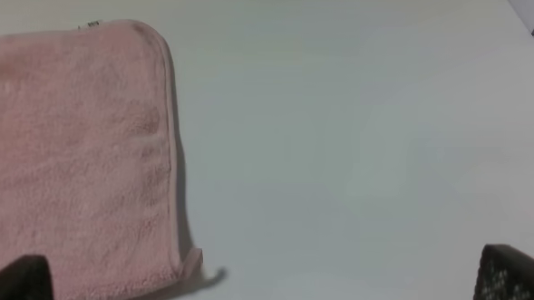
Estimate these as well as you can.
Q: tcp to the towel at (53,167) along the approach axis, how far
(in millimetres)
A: Along the gripper's pointing direction, the towel at (53,167) lies ahead of the fingertips by 315 mm.
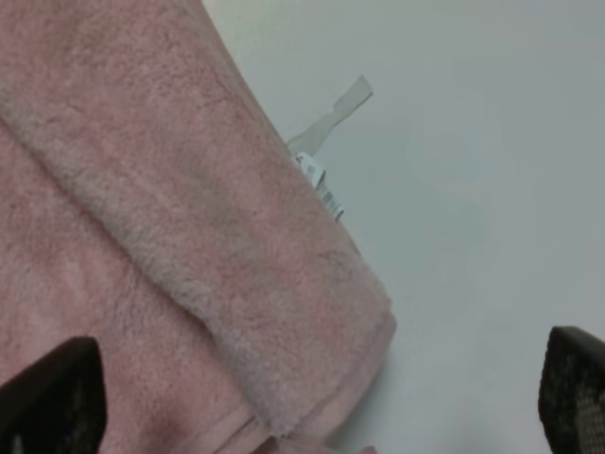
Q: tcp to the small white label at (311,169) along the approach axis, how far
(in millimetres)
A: Along the gripper's pointing direction, the small white label at (311,169) lies ahead of the fingertips by 98 mm.
